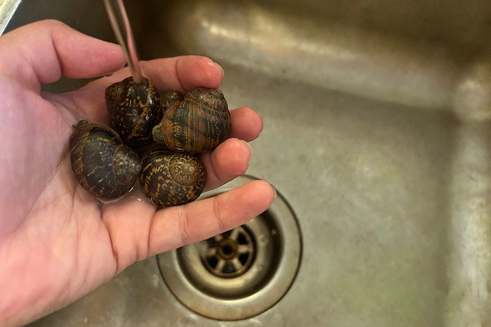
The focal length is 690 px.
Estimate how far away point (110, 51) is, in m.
0.32
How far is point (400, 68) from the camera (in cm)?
39.3
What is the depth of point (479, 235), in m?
0.36
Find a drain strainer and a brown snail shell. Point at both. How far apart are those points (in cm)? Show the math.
Drain strainer: pixel (237, 265), depth ≈ 35.7 cm
Brown snail shell: pixel (102, 161), depth ≈ 30.8 cm
Gap in the image plane ≈ 8.1 cm
Depth gap = 35.7 - 30.8 = 4.9 cm
Straight-line distance = √(gap in the image plane² + depth gap²) = √(8.1² + 4.9²) = 9.5 cm
